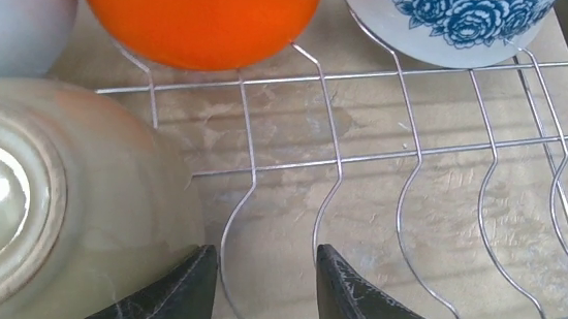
In a list sorted by increasing x-coordinate, would an object exactly at the image centre come after or before the pale tan bowl seen at (x=14, y=214)?
After
The pale tan bowl seen at (x=14, y=214) never gets reached by a sideways scan starting at the image centre if the scan goes which way, right or left?
Right
